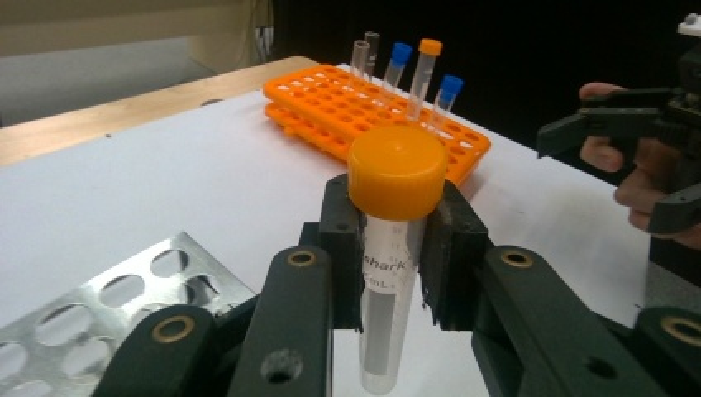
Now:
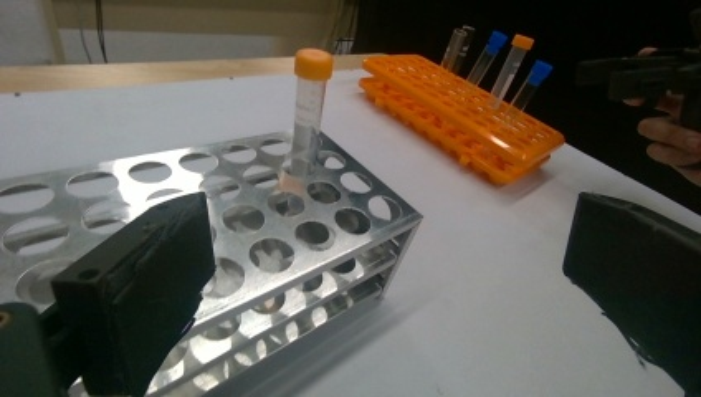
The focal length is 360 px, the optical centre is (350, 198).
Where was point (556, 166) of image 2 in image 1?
[487, 165]
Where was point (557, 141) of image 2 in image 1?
[486, 146]
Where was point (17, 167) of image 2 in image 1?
out of view
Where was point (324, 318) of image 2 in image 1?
out of view
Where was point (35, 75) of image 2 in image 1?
out of view
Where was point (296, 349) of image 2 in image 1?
out of view
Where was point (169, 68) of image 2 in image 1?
[29, 131]
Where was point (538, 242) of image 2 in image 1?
hidden
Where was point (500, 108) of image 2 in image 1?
[420, 117]
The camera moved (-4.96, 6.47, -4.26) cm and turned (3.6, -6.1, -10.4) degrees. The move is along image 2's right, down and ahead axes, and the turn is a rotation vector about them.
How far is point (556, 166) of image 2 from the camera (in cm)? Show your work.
Match in image 1: (487, 165)
Lens distortion: small
Without the rotation = (487, 165) rotated by (-3.6, 6.1, 10.4) degrees = (534, 217)
Disparity in y = 217 - 166 = 51 px
Pixels from centre = 217 - 198 = 19 px
Depth = (focal length * move down - pixels from centre * move ahead) / disparity = (360 * 6.47 - 19 * (-4.26)) / 51 = (2329.2 - (-80.94)) / 51 = 2410.14 / 51 = 47.3 cm
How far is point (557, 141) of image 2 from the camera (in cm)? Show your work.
Match in image 1: (486, 146)
Lens distortion: small
Without the rotation = (486, 146) rotated by (-3.6, 6.1, 10.4) degrees = (536, 197)
Disparity in y = 197 - 141 = 56 px
Pixels from centre = 197 - 198 = -1 px
Depth = (focal length * move down - pixels from centre * move ahead) / disparity = (360 * 6.47 - (-1) * (-4.26)) / 56 = (2329.2 - 4.26) / 56 = 2324.94 / 56 = 41.5 cm
